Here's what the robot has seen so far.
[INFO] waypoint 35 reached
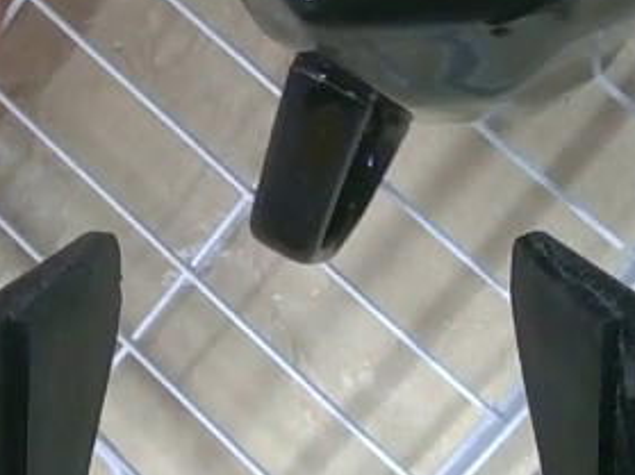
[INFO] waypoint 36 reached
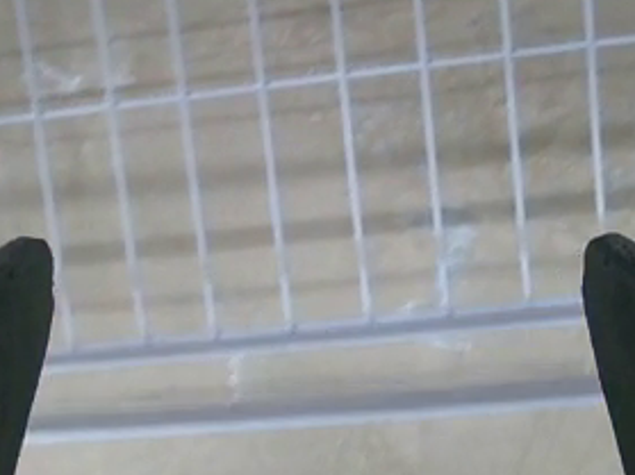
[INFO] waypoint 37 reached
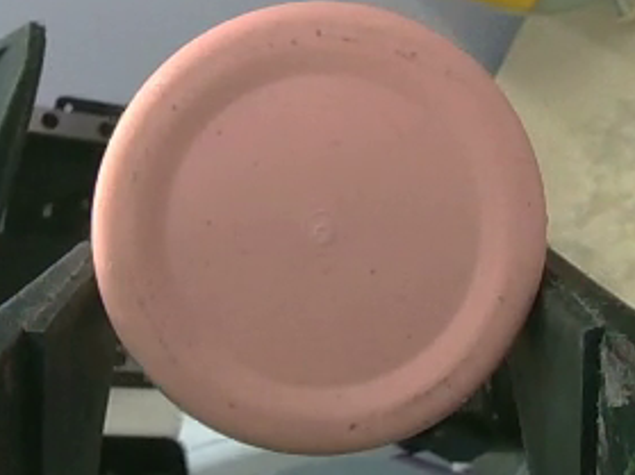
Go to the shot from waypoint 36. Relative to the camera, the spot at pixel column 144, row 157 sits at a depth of 0.35 m.
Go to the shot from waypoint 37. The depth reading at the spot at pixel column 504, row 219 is 0.12 m.
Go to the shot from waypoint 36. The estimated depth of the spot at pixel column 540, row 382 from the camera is 0.35 m.
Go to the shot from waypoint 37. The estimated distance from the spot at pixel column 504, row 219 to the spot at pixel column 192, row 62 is 0.05 m.
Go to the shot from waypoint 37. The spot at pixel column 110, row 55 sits 0.72 m from the camera.
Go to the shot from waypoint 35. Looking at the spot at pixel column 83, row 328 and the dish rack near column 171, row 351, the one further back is the dish rack near column 171, row 351.
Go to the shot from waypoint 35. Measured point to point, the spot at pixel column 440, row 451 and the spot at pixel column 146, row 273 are 0.11 m apart.
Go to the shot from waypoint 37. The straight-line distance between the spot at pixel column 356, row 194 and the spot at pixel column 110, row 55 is 0.64 m.
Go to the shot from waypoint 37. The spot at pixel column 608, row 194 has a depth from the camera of 0.64 m.
